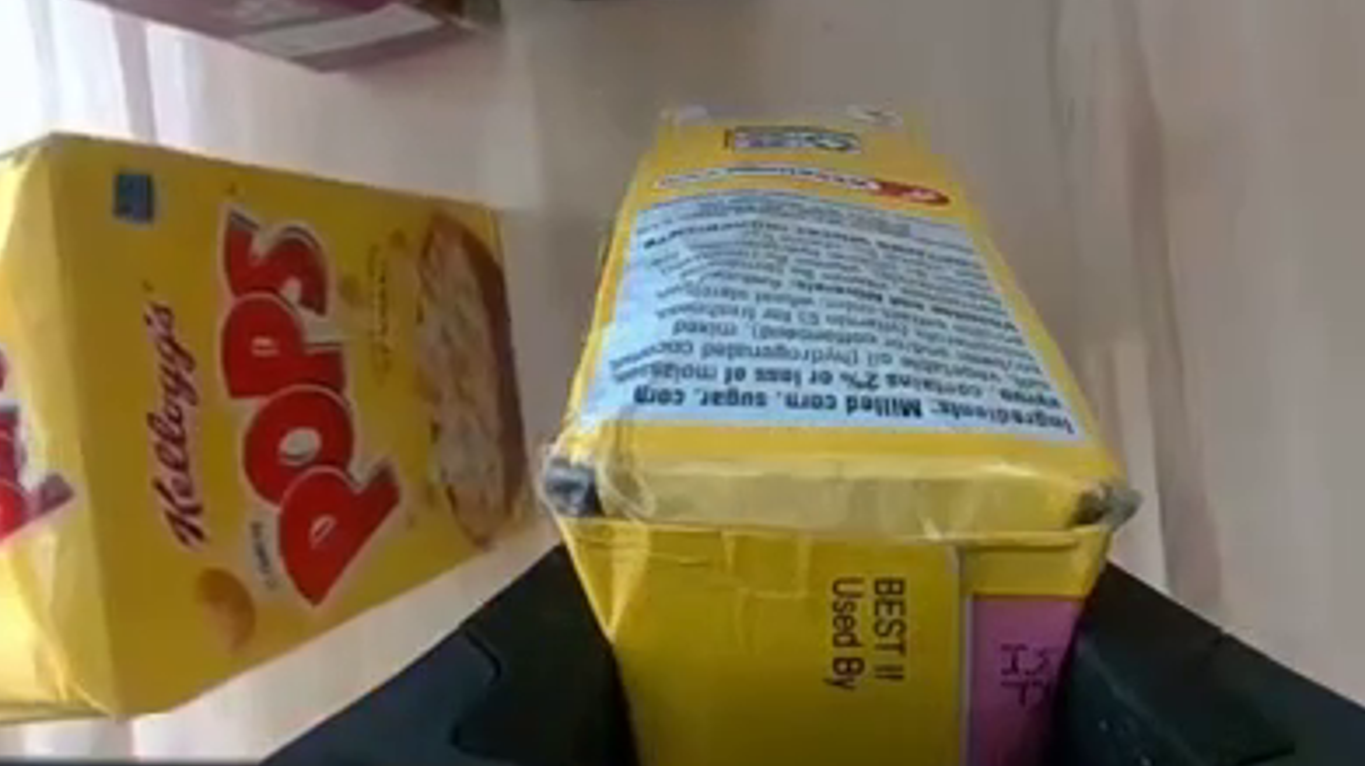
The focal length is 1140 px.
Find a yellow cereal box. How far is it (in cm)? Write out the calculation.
Location: (166, 376)
Edges: (134, 145), (203, 686)
Span in the image = sqrt((203 - 134)^2 + (686 - 145)^2) = 545 px
Physical span: about 7.1 cm
Depth = focal length * physical span / span in the image = 1140 * 7.1 / 545 = 14.9 cm
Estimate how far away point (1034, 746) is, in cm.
7.9
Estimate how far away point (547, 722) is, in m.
0.06
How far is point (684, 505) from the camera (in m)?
0.07
